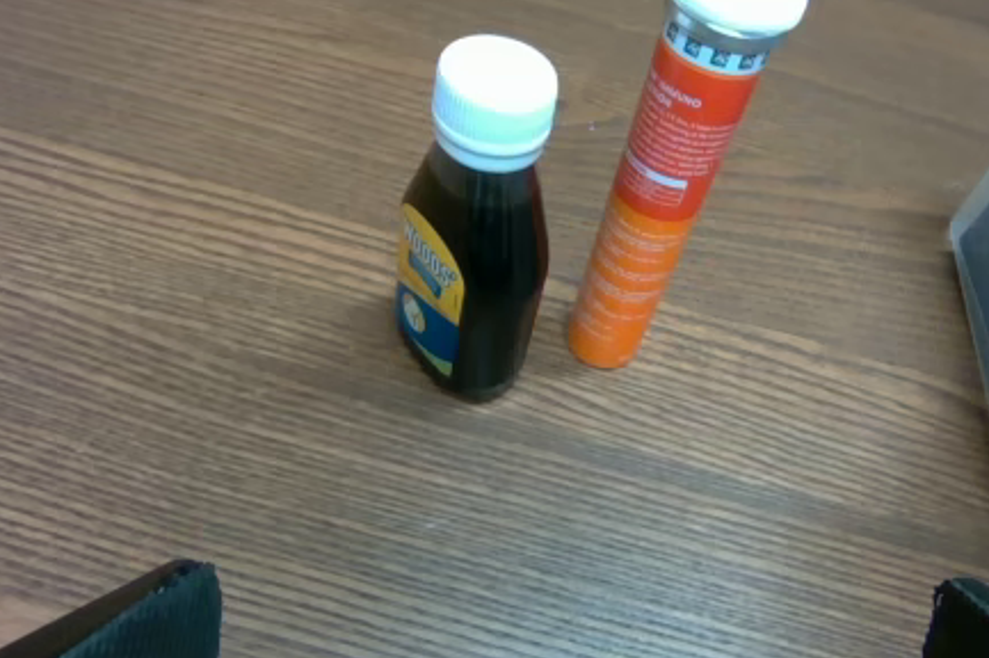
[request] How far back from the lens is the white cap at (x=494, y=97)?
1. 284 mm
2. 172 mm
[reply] 2.
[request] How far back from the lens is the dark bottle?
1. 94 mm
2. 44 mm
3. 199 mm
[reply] 3.
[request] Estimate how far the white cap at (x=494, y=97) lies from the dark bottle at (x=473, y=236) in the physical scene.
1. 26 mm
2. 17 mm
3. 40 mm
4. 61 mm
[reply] 3.
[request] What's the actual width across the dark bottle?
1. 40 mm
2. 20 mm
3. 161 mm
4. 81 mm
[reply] 1.
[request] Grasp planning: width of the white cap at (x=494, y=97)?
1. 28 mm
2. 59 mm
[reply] 1.
